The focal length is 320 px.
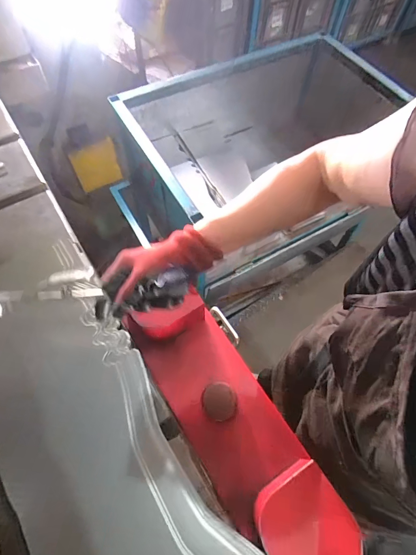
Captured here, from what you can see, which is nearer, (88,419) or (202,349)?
(88,419)

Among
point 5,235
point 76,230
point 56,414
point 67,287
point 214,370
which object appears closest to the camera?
point 67,287

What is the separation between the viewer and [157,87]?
1.23m

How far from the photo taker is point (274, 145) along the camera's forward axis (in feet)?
5.38

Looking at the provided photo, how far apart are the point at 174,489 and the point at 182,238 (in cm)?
32.5

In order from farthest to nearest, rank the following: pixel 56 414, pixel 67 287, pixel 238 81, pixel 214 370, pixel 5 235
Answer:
pixel 238 81, pixel 5 235, pixel 214 370, pixel 56 414, pixel 67 287

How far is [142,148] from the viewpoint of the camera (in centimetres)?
106.6

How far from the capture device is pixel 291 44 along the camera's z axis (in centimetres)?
131.3

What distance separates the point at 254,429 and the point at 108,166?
1556mm

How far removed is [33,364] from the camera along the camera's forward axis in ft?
1.70

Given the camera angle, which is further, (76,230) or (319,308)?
(76,230)

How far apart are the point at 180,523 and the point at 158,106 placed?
138.1cm

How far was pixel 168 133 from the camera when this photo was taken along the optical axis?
1.48 m

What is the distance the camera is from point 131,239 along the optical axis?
188.2 centimetres

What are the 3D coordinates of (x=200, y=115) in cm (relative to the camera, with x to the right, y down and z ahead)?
(-3.6, -72.9, 146.0)

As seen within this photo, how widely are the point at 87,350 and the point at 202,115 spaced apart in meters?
1.26

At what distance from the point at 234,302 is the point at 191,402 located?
1.34 metres

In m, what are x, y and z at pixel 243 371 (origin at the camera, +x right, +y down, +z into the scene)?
(0.067, 0.174, 0.606)

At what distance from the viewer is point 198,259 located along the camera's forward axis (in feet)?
1.32

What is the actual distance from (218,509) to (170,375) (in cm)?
20.4

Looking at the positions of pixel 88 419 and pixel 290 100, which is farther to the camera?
pixel 290 100

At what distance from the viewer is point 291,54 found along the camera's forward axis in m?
1.33

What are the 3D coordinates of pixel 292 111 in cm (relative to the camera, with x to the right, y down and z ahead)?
(40.1, -78.8, 154.1)
